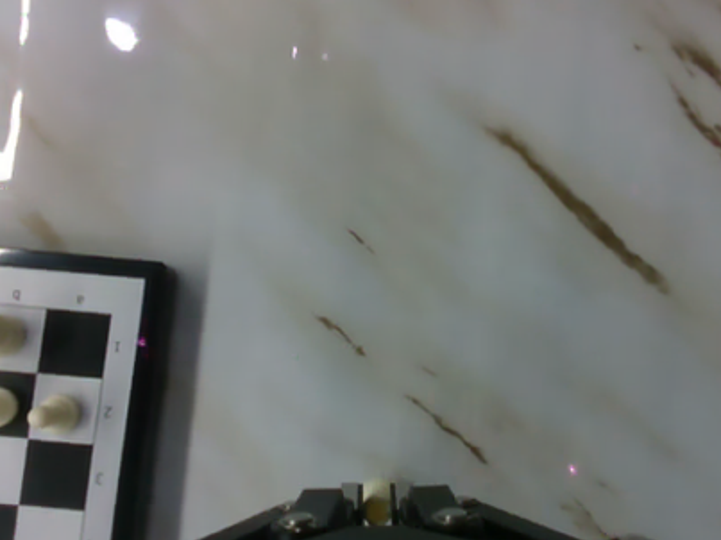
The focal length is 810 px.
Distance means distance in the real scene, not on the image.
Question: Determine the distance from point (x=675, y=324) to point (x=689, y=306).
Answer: 0.3 inches

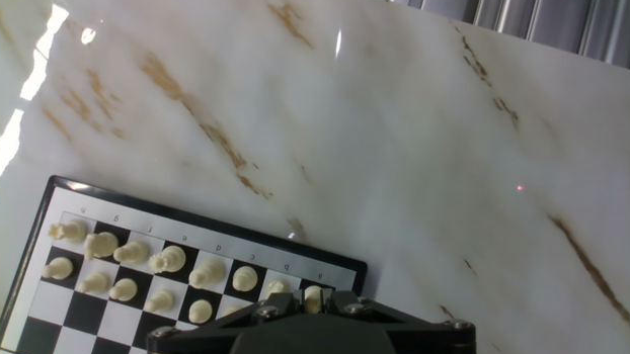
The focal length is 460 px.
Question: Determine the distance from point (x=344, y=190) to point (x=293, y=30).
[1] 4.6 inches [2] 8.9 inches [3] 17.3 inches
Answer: 1

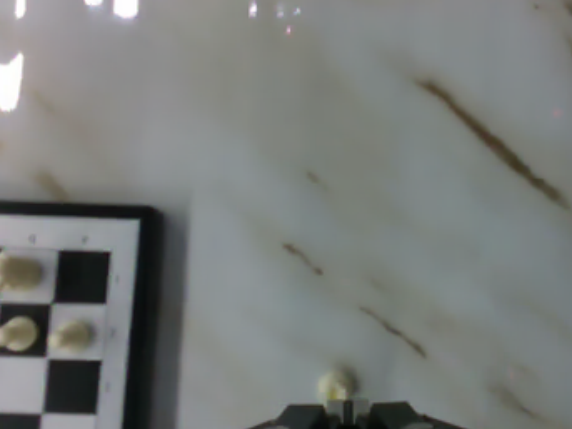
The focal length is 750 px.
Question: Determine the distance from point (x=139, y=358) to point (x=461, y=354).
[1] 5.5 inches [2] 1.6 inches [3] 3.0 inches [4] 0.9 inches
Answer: 1

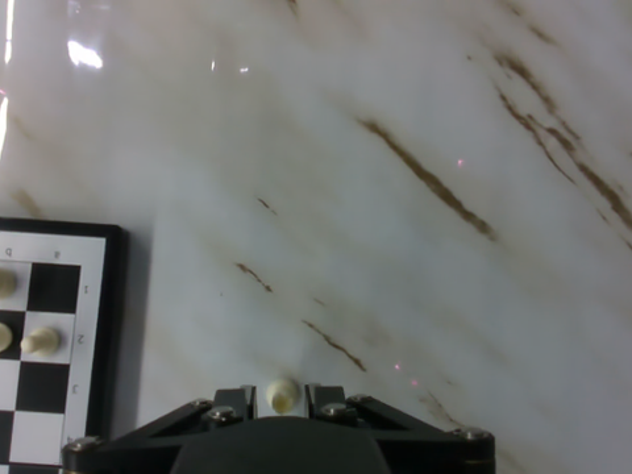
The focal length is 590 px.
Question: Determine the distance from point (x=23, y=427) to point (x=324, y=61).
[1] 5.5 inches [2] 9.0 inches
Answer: 2

